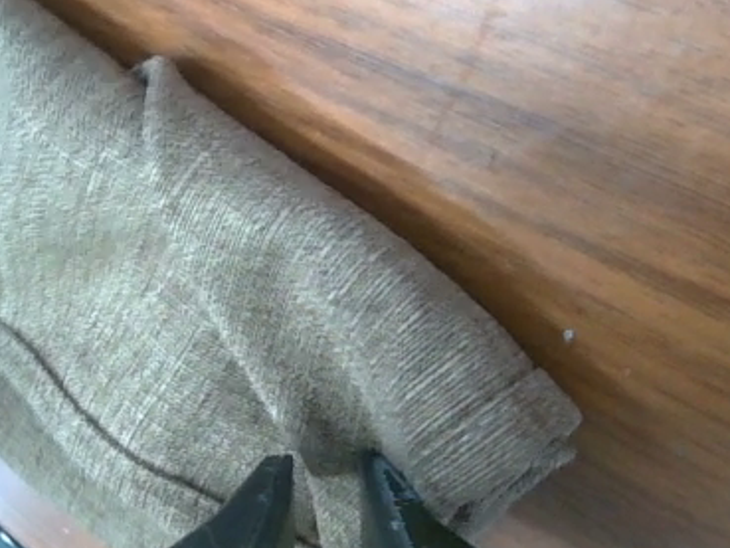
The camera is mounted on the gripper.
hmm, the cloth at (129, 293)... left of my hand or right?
Left, I think.
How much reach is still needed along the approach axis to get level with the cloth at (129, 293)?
Roughly 2.8 centimetres.
